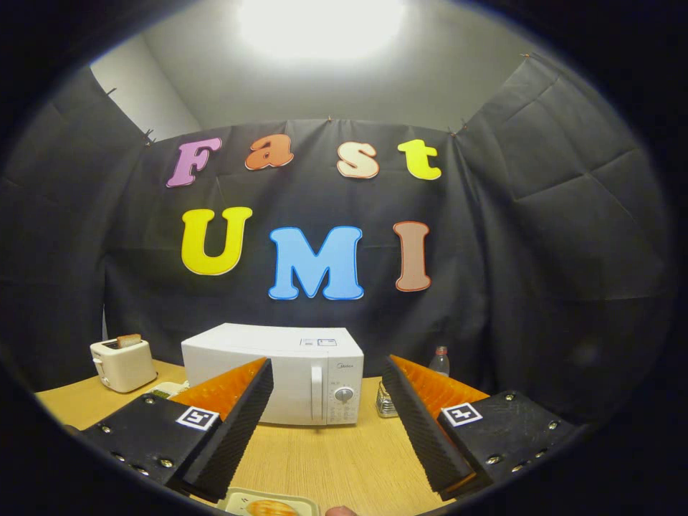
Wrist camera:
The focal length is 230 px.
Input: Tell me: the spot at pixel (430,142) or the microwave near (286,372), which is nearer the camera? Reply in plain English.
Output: Of the spot at pixel (430,142) and the microwave near (286,372), the one in front from the camera's view is the microwave near (286,372).
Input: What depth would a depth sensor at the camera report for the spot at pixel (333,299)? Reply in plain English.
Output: The depth of the spot at pixel (333,299) is 32.0 inches.
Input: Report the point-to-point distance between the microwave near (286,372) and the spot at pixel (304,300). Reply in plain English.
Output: Going straight from the microwave near (286,372) to the spot at pixel (304,300) covers 16.9 inches.
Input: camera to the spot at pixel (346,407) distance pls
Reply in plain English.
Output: In this image, the depth of the spot at pixel (346,407) is roughly 15.7 inches.
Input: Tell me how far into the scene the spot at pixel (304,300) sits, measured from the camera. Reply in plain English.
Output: The picture puts the spot at pixel (304,300) at a depth of 32.0 inches.
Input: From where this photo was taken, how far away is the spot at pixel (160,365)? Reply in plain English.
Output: The spot at pixel (160,365) lies at roughly 24.3 inches from the camera.
